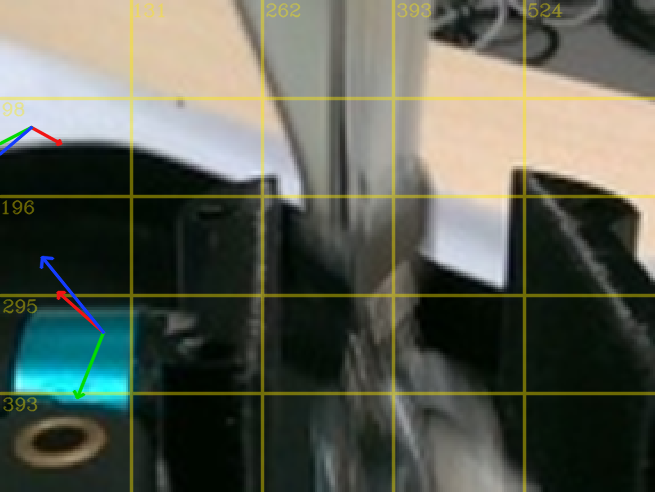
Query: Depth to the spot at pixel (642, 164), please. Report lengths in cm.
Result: 31.9 cm
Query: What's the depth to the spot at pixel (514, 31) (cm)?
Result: 155.9 cm
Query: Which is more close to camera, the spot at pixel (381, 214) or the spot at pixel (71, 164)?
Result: The spot at pixel (381, 214)
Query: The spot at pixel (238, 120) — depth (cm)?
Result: 35.3 cm
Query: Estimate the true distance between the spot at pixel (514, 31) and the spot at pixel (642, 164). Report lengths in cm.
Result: 128.6 cm
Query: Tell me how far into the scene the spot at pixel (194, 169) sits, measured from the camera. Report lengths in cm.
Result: 26.2 cm
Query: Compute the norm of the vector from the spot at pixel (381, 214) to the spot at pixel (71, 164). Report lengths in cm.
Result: 19.9 cm
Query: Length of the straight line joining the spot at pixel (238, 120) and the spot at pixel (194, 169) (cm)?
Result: 9.4 cm
